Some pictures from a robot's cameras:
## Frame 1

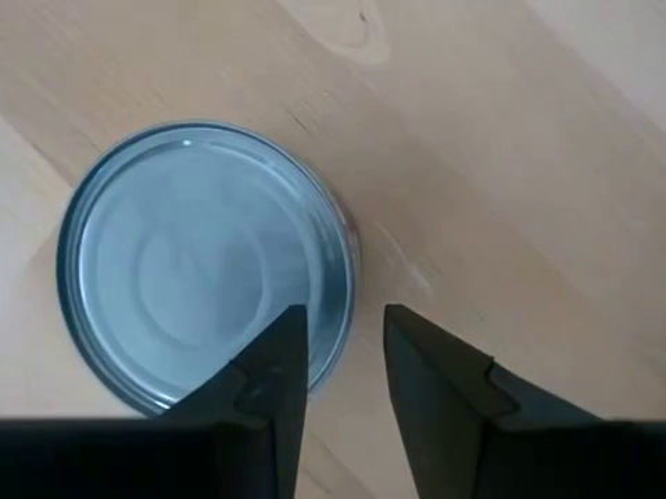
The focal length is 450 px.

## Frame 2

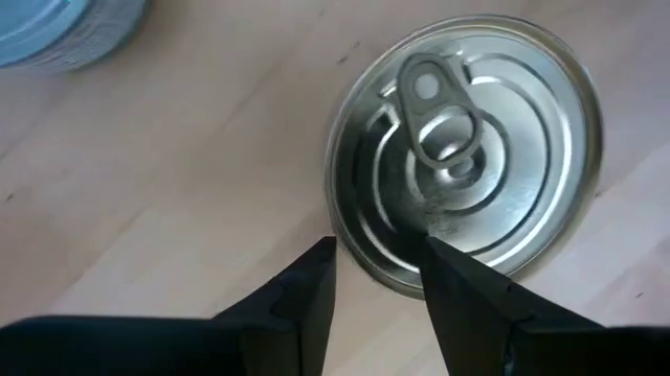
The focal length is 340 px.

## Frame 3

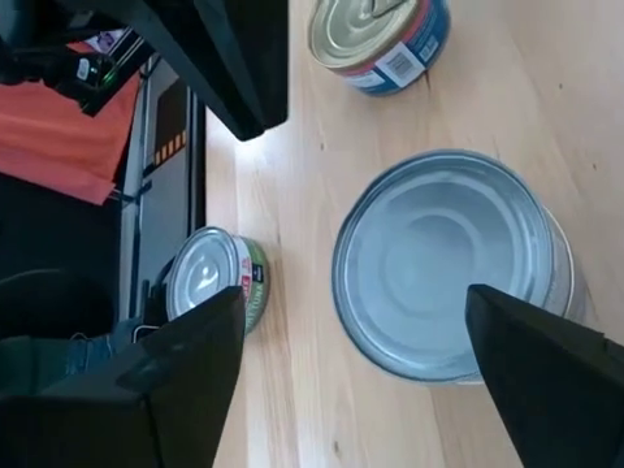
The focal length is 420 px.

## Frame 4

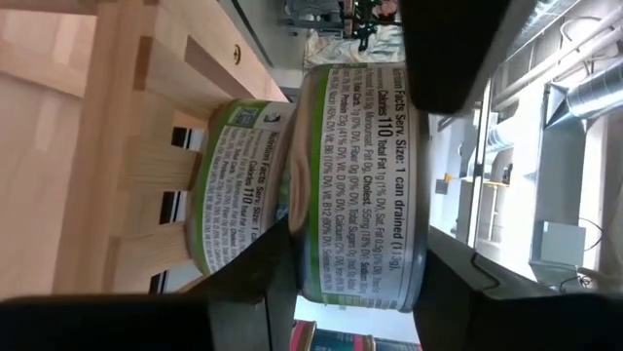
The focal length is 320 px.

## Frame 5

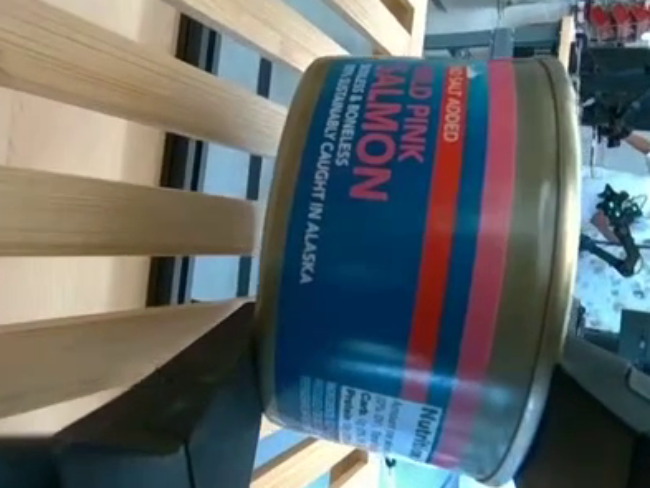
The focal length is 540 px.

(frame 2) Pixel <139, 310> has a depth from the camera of 14.2cm.
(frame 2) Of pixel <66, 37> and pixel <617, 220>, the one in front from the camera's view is pixel <66, 37>.
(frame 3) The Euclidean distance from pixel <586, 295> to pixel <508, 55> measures 13.6cm.
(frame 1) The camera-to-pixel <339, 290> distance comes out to 12.6cm.
